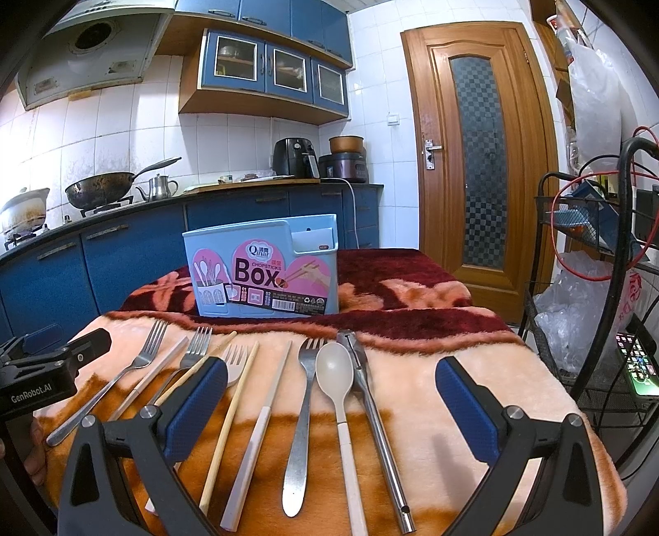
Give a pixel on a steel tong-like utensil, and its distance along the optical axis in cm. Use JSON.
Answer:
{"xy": [368, 398], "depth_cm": 15.2}

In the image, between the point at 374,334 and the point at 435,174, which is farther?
the point at 435,174

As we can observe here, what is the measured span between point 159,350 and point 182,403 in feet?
0.664

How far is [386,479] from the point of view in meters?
0.099

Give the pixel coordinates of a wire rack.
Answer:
(624, 206)

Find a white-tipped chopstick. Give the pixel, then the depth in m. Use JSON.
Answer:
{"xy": [263, 412], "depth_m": 0.145}

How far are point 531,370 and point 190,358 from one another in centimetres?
30.8

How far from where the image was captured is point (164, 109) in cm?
87.1

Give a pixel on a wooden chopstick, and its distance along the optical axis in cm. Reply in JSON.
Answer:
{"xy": [231, 416], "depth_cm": 14.3}

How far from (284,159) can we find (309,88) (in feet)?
1.738

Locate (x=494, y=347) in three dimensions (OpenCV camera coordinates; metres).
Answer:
(0.151, 0.056, 0.193)

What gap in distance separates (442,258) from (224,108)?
60.72 inches

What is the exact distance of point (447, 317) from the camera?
0.254 m

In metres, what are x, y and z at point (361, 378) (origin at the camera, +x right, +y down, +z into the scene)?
(0.022, 0.065, 0.171)

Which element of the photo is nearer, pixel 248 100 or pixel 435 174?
pixel 248 100

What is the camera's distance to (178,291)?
0.385 m

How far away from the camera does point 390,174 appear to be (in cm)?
150.1

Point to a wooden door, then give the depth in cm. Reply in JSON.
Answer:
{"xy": [477, 165], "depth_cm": 108.9}

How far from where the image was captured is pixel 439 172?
47.98 inches

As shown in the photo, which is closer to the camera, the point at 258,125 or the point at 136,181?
the point at 136,181

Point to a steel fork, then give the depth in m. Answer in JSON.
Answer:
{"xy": [307, 398], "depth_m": 0.164}

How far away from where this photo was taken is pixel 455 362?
98mm

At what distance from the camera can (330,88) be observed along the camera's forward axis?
1.312m
